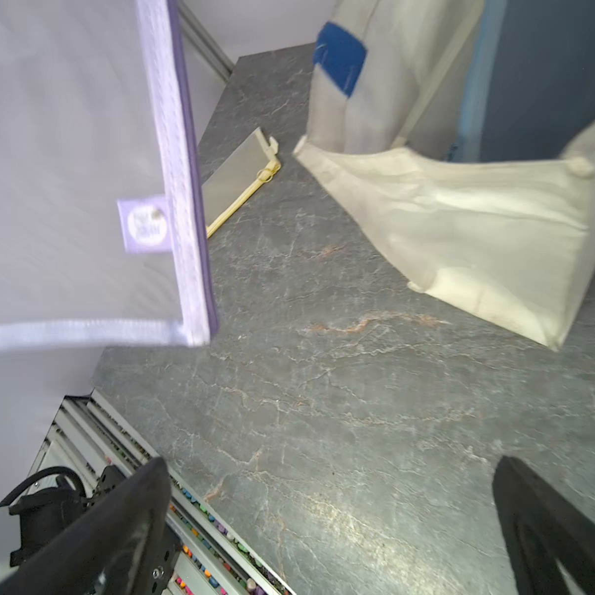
Prompt: Side of the canvas bag near (492, 234) with respect to the end effector: left or right?
Response: Pretty sure it's right.

Prompt: At what distance from the camera does the canvas bag near (492, 234) appear? I need it in inches.
Response: 8 inches or so.

